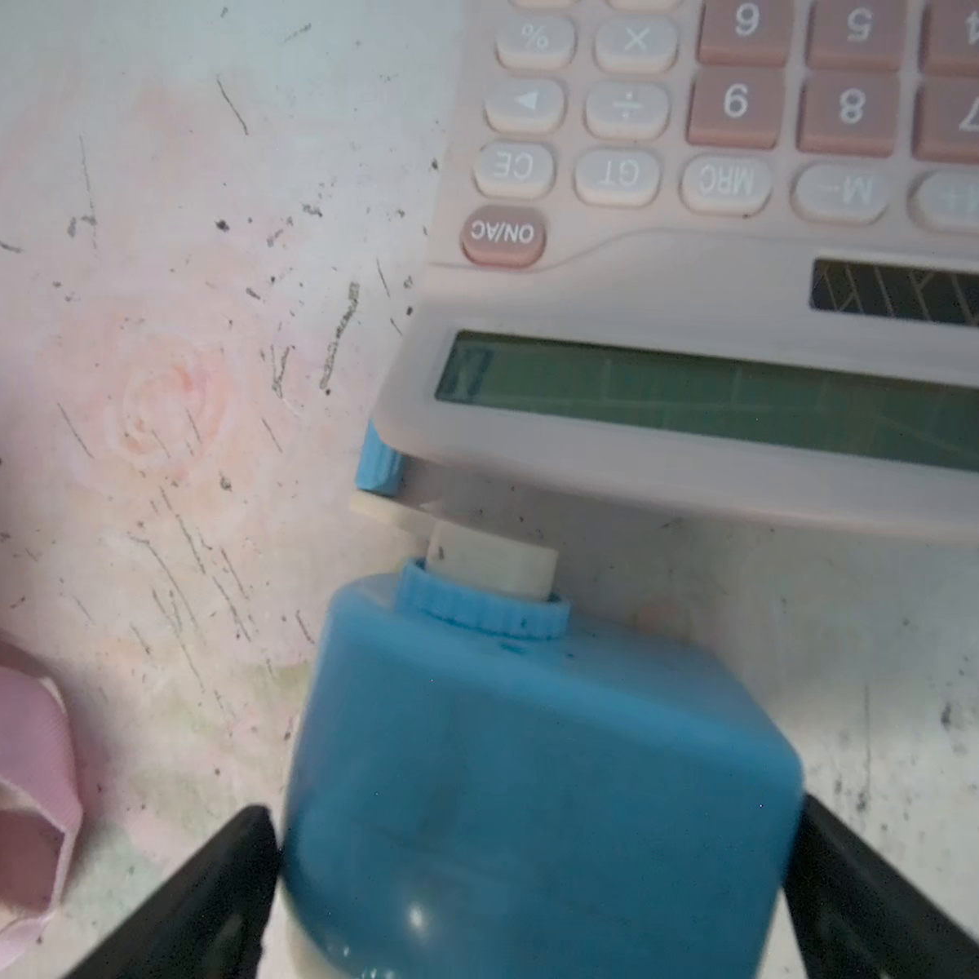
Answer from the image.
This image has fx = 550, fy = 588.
Query: Would a sideways shift to the camera's left take the gripper toward or away from the cream calculator?
Result: away from
Query: Would turning the camera to the right make the cream calculator drift toward the edge of the frame?
Result: no
